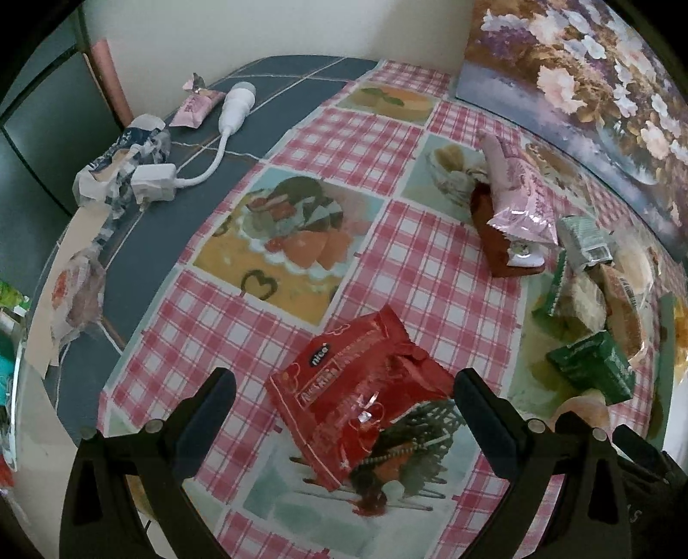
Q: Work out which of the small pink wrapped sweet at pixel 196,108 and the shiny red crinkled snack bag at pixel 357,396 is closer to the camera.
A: The shiny red crinkled snack bag
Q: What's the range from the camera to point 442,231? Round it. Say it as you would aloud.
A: Nineteen centimetres
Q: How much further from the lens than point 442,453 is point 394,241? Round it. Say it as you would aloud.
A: Six centimetres
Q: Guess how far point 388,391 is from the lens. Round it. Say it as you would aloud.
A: Eleven centimetres
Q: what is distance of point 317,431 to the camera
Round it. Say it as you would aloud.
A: Eleven centimetres
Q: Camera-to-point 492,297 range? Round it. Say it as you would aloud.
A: Seventeen centimetres
